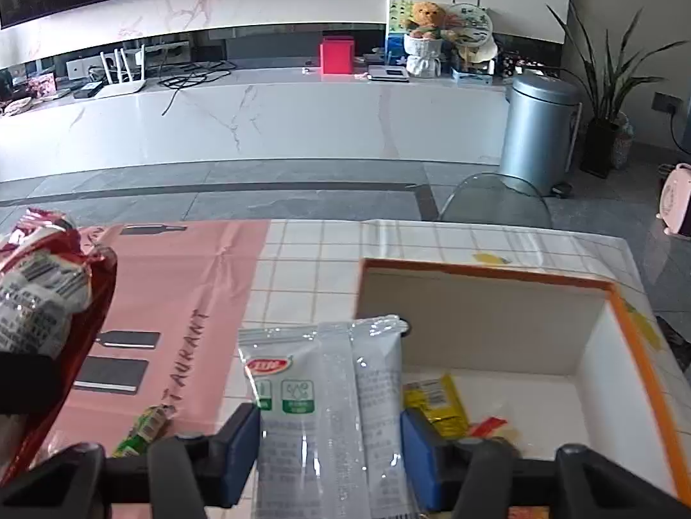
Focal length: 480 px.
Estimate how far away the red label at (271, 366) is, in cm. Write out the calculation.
True span: about 1.4 cm
Opposite edges: (246, 366), (289, 366)
Span in the image = 289 - 246 = 43 px
Distance = focal length * true span / span in the image = 480 * 1.4 / 43 = 15.6 cm
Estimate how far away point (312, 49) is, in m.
1.759
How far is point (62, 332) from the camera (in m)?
0.127
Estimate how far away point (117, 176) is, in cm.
171.2
